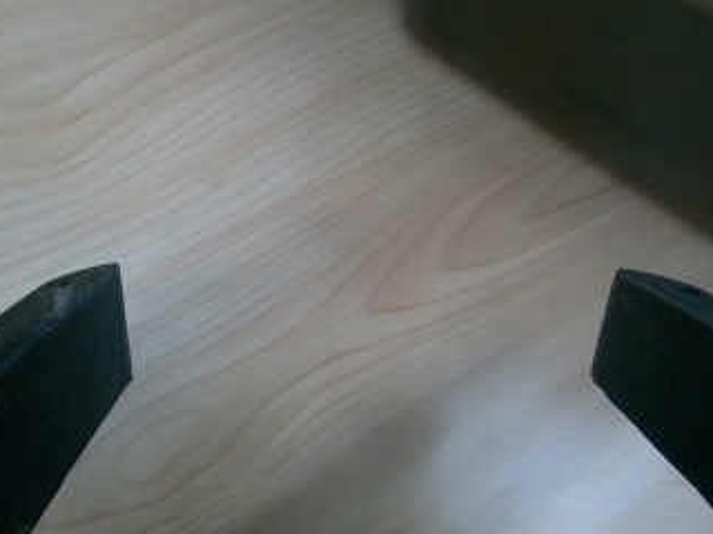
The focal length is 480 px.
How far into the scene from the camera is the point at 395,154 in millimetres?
168

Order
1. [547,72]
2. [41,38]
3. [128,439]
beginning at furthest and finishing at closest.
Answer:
[547,72] → [41,38] → [128,439]

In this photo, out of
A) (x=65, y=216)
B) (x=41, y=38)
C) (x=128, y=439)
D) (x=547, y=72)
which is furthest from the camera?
(x=547, y=72)

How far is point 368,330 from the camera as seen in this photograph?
0.14 m

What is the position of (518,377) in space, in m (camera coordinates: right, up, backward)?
(0.046, -0.031, -0.141)

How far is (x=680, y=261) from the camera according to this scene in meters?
0.17

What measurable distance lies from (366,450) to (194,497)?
0.04 meters

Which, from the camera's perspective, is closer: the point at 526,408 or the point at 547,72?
the point at 526,408

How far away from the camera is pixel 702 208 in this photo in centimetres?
18.1

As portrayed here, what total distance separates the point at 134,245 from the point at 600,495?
0.476ft

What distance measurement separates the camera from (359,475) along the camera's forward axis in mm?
122

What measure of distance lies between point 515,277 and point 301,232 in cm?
6.8

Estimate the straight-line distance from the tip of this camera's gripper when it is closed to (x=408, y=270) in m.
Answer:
0.04

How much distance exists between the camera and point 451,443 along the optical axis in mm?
130

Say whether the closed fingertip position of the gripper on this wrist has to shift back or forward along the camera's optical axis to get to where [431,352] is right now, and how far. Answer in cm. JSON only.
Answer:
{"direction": "forward", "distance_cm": 2.7}

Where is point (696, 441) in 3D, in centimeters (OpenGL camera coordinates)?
(5.0, -2.6, -7.6)

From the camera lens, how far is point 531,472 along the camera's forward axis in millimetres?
130

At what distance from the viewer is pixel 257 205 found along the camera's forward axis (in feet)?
0.49

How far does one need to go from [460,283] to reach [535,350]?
0.03 m

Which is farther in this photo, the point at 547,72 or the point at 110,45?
the point at 547,72

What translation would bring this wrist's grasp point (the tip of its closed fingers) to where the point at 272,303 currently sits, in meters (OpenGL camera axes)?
(-0.025, -0.004, -0.025)

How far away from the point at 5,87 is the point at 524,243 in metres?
0.18

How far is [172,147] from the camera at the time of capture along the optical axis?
154mm

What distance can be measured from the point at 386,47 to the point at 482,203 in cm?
7.6

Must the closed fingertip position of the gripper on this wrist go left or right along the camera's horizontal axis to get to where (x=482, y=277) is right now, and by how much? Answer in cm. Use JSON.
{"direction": "right", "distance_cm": 3.8}

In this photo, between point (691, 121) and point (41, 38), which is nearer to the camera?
point (41, 38)

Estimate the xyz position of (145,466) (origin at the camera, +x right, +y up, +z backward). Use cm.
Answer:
(-5.2, -4.9, -11.4)
